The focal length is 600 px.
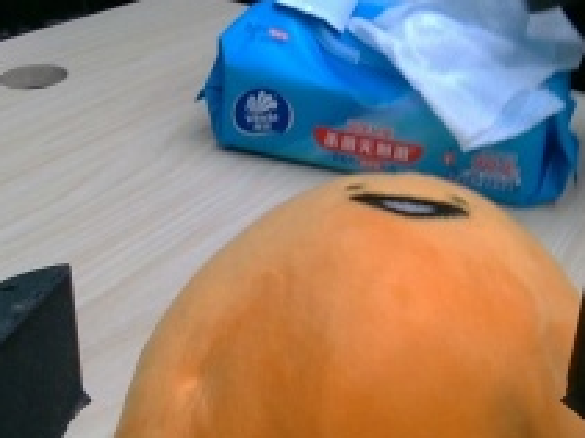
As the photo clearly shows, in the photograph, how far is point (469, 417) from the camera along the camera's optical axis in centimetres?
9.1

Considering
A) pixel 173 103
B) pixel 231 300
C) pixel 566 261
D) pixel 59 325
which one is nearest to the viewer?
pixel 59 325

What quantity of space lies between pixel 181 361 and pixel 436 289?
0.047 meters

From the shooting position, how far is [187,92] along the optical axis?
44.0cm

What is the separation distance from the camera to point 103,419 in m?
0.209

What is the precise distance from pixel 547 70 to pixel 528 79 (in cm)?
1.3

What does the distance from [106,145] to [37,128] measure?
5.3 centimetres

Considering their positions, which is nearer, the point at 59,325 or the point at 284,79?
the point at 59,325

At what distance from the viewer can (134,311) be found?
0.837 feet

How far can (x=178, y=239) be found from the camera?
11.72 inches

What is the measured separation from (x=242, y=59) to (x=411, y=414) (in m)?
0.281

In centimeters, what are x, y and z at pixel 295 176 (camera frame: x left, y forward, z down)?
(-0.1, 35.2, -2.4)

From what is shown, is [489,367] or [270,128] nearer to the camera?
[489,367]

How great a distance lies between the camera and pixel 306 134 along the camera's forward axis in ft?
1.129

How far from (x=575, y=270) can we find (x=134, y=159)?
24.8cm

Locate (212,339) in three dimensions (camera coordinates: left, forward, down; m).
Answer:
(0.015, 0.108, 0.022)

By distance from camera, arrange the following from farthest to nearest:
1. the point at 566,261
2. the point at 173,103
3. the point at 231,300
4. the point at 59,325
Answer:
the point at 173,103
the point at 566,261
the point at 231,300
the point at 59,325

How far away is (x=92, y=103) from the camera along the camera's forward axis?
41.9cm

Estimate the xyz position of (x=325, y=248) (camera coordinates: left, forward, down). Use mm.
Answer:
(-6, 112, 6)

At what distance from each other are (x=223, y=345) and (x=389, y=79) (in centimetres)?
25.6

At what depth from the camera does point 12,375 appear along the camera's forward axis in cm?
7.3

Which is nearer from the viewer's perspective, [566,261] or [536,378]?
[536,378]

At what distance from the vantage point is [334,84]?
1.087 ft
